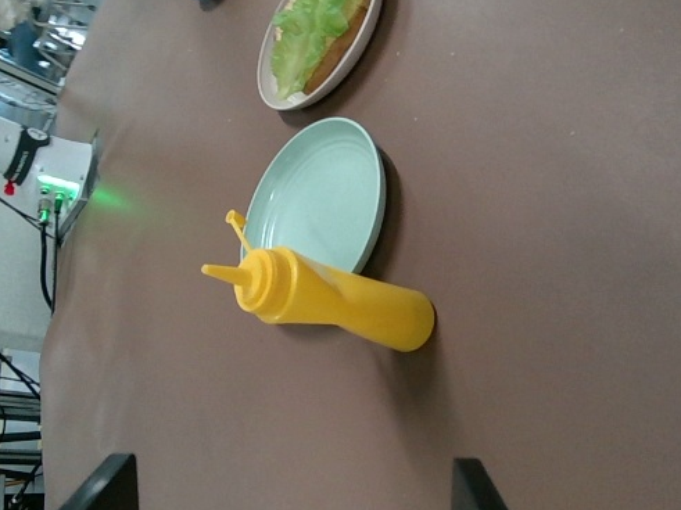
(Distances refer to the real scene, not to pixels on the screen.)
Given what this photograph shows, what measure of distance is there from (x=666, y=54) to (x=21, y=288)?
1357mm

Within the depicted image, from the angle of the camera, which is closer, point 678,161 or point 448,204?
point 678,161

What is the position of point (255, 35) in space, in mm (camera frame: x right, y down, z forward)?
(-118, -305, 752)

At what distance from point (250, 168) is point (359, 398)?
0.345 meters

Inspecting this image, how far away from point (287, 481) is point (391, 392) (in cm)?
13.7

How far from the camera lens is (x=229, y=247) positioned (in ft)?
2.106

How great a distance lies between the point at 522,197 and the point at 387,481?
22.1 centimetres

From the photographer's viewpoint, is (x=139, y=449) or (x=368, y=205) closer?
(x=368, y=205)

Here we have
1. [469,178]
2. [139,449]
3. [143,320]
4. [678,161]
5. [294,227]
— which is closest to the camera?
[678,161]

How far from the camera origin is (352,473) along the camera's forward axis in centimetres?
40.5

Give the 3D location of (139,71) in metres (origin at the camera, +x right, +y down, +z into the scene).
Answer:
(-0.416, -0.379, 1.113)

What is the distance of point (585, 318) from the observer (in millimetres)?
312

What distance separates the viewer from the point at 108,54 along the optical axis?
4.407 feet

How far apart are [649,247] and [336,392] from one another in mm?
258

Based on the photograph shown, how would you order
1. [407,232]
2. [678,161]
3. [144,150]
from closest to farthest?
[678,161] → [407,232] → [144,150]

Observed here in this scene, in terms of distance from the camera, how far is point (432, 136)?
1.467 ft

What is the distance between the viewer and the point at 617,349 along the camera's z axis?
0.965 ft

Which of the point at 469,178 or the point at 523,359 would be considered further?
the point at 469,178

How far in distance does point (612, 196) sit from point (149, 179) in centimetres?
75.9

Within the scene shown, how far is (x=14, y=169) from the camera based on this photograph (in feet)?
3.631

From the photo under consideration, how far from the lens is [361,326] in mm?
355

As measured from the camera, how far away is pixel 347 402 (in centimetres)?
43.2

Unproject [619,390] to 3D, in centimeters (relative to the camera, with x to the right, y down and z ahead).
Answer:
(15.1, 7.3, 28.7)
